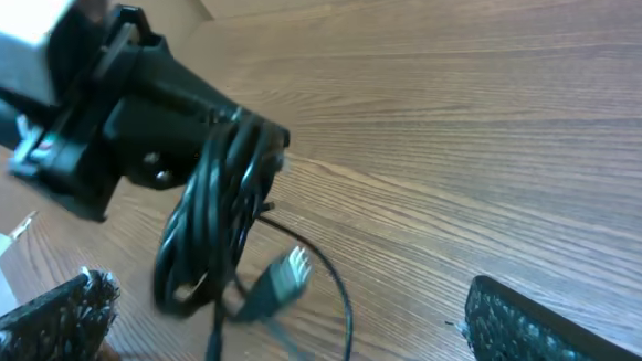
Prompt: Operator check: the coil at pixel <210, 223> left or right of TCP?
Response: left

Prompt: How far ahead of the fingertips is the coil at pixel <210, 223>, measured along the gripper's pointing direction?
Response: 0.031 m

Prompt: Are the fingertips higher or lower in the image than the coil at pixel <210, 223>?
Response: lower

